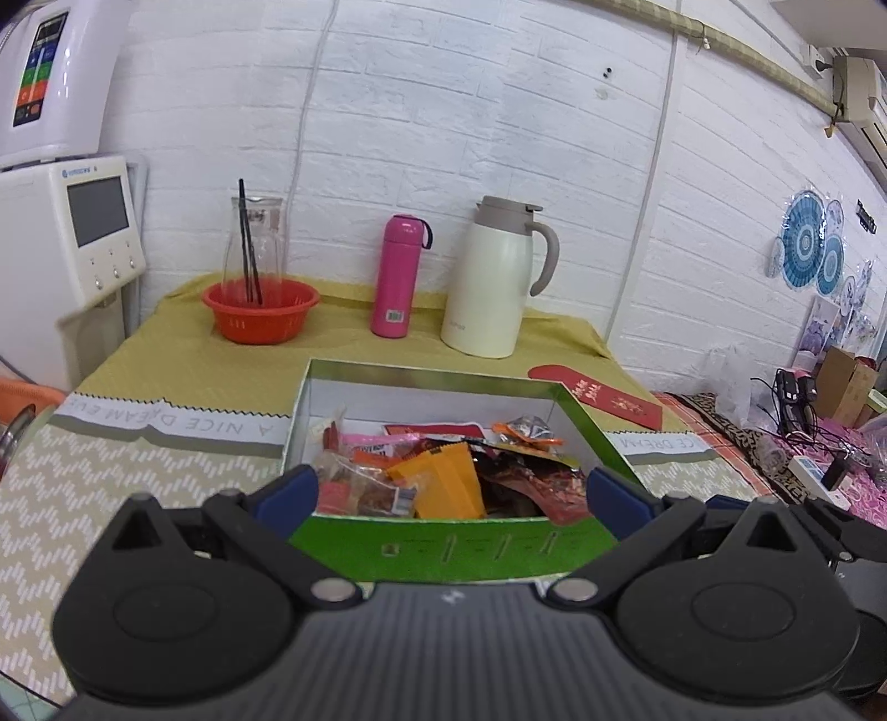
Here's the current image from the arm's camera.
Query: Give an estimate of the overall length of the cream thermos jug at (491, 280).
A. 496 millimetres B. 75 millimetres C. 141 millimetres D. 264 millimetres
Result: D. 264 millimetres
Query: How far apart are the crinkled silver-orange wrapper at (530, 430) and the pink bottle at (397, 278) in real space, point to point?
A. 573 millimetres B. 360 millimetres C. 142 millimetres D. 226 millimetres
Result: B. 360 millimetres
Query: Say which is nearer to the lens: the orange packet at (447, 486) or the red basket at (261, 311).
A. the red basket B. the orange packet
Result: B. the orange packet
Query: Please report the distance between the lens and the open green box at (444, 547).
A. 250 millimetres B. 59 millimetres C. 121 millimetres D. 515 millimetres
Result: A. 250 millimetres
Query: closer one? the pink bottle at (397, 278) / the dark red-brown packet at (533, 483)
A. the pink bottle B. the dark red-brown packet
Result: B. the dark red-brown packet
